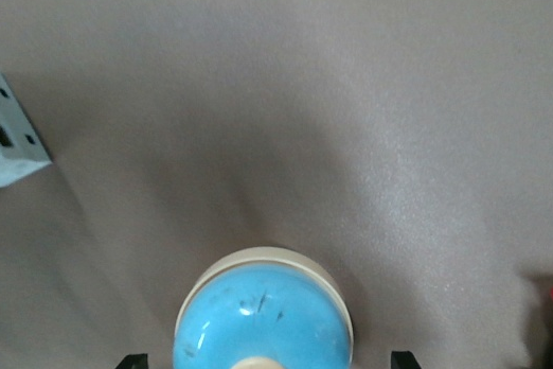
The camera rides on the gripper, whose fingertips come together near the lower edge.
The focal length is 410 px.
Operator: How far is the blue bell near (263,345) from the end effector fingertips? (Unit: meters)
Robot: 0.052
